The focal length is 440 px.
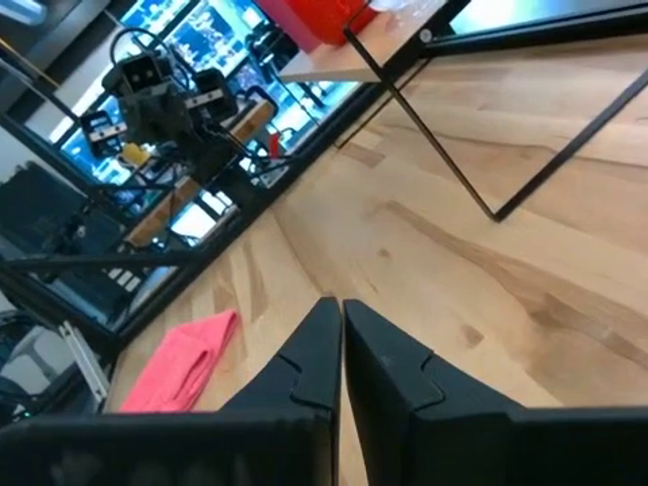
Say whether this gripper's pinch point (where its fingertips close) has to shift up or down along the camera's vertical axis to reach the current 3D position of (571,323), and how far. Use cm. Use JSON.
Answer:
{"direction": "down", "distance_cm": 2.5}

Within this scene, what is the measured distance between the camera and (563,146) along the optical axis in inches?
13.63

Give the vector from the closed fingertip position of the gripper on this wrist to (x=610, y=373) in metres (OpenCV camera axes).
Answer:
(0.130, 0.044, 0.103)

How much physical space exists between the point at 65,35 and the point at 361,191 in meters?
4.541

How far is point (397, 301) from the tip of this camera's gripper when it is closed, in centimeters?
25.4

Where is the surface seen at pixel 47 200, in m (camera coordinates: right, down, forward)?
(-2.025, -0.312, 3.128)

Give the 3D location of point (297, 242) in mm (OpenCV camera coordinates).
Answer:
(-35, -1, 567)

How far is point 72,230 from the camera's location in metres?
1.909

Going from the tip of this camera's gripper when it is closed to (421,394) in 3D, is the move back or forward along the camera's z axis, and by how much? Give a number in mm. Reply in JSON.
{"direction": "back", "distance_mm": 46}

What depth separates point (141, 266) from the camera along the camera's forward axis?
2.371 ft

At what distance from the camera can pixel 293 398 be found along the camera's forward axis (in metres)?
0.060

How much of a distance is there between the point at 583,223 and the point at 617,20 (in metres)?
0.222

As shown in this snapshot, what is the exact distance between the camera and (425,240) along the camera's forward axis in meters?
0.385

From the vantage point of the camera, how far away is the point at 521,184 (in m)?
0.349

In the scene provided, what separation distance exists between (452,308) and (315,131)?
0.541 meters

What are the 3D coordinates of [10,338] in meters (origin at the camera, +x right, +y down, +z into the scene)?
(-0.633, 0.192, 0.855)

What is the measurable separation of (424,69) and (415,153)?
240 millimetres

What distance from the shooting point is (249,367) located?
44.0 centimetres

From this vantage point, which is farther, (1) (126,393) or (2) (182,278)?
(2) (182,278)

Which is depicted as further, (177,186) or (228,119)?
(177,186)

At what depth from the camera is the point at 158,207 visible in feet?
5.752

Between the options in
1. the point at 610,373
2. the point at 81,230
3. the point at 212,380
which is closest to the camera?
the point at 610,373

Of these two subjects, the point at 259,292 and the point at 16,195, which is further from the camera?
the point at 16,195

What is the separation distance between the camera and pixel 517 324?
0.266 metres

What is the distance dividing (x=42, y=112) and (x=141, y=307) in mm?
4102

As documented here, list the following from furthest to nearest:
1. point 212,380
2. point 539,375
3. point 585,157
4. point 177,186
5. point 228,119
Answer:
point 177,186, point 228,119, point 212,380, point 585,157, point 539,375

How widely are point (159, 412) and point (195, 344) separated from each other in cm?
8.9
